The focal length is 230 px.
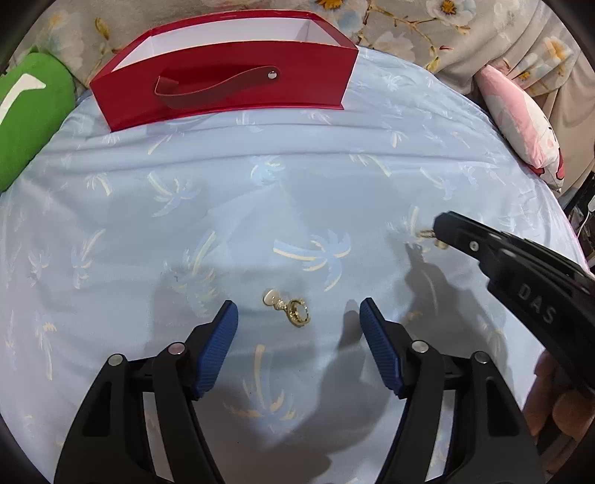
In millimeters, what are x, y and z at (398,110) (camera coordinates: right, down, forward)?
(163, -212, 300)

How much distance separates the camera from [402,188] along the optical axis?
0.633 feet

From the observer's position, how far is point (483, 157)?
285 millimetres

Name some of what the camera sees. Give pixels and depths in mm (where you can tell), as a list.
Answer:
- light blue bedsheet (297, 208): 165 mm
- green cushion (26, 119)
- red open-top box (227, 70): 190 mm
- gold earring (290, 309): 127 mm
- pink pillow (521, 123)

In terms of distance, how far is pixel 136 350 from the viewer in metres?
0.099

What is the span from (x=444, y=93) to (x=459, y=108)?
0.171 feet

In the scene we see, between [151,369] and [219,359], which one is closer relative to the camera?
[151,369]

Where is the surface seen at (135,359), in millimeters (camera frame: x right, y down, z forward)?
(-95, 69, 96)

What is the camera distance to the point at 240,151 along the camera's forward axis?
19.0 centimetres

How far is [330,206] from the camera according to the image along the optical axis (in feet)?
0.557

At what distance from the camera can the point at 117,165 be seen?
0.171 meters

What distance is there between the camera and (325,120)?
0.241 m

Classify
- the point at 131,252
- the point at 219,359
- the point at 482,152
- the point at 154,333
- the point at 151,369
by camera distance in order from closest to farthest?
the point at 151,369 < the point at 219,359 < the point at 154,333 < the point at 131,252 < the point at 482,152

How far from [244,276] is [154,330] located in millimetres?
66

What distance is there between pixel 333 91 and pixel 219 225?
22.4cm

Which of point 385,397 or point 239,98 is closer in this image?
point 385,397

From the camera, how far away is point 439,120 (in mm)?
317

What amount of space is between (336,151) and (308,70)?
4.42 inches
